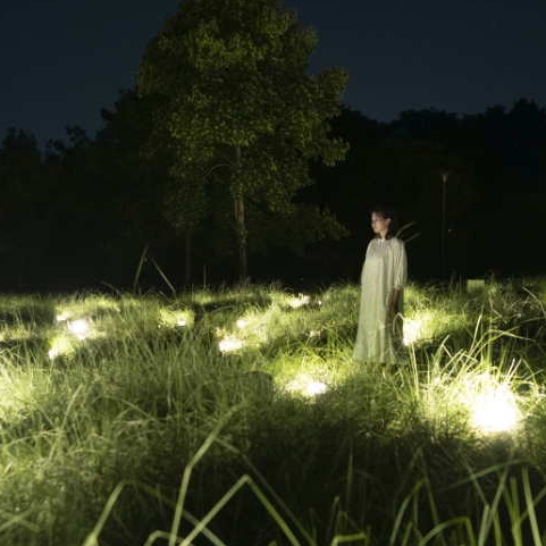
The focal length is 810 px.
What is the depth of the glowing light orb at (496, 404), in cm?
396.5
